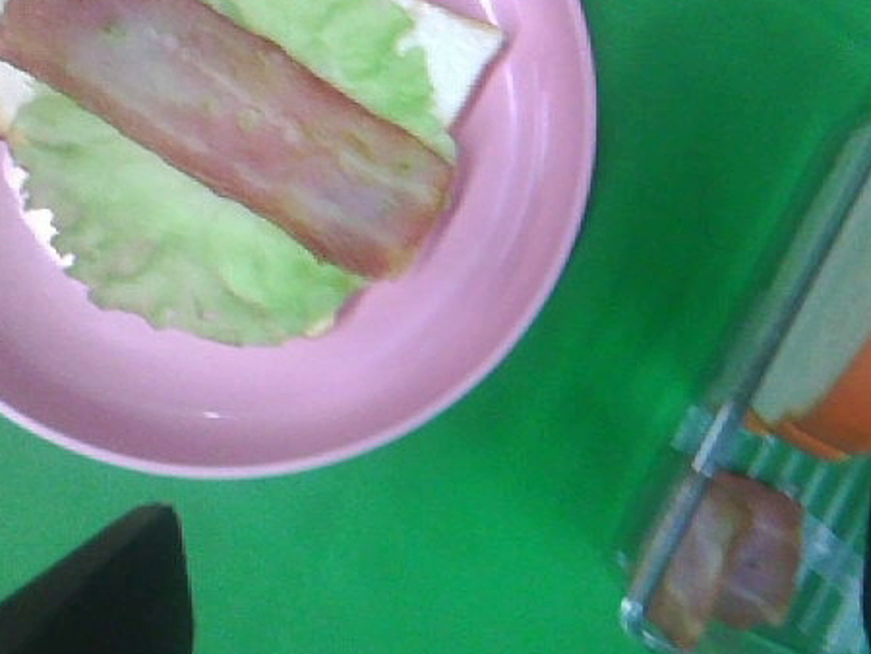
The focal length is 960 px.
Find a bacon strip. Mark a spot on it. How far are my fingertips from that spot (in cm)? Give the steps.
Where the fingertips would meet: at (514, 558), depth: about 12.0 cm
Bacon strip: at (97, 24), depth: about 26.1 cm
Forward = object depth - fingertip depth = 26.1 - 12.0 = 14.1 cm
Right of the fingertips: about -11.1 cm
Down from the fingertips: about -10.7 cm
Total distance = sqrt(forward^2 + right^2 + down^2) = sqrt(14.1^2 + (-11.1)^2 + (-10.7)^2) = 20.9 cm
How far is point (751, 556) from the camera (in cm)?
33.2
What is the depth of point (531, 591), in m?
0.33
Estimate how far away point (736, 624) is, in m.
0.33
